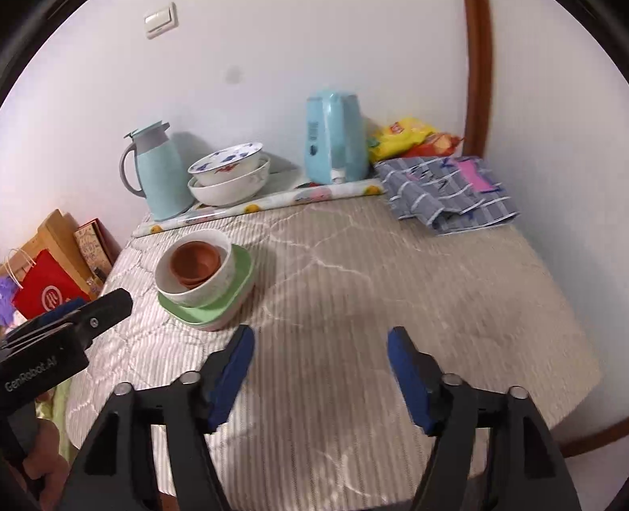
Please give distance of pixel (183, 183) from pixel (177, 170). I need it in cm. 3.6 cm
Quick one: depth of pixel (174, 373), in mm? About 257 mm.
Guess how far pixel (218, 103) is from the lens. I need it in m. Roughly 0.496 m from the viewpoint.
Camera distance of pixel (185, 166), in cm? Pixel (185, 166) sits about 58.5 cm away.
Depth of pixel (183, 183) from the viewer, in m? 0.524 m from the camera.
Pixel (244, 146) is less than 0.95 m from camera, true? yes
